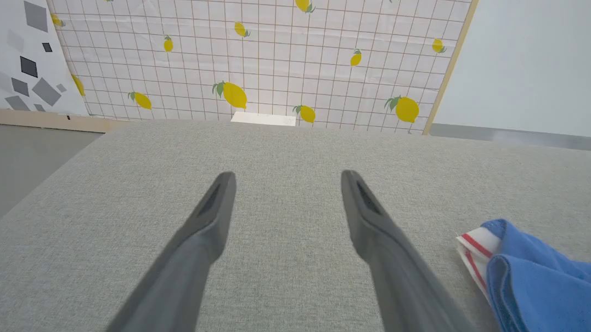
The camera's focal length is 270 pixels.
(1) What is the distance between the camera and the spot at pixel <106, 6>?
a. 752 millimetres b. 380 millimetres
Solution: a
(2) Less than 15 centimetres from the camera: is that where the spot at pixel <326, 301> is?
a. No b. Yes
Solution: a
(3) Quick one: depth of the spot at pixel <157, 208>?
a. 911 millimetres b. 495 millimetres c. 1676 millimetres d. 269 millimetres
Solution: d
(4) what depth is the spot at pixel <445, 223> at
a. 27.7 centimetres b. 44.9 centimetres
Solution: a
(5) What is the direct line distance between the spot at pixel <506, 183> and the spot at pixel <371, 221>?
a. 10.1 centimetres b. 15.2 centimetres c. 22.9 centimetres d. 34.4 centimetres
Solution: d
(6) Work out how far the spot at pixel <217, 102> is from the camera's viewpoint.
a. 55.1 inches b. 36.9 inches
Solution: b
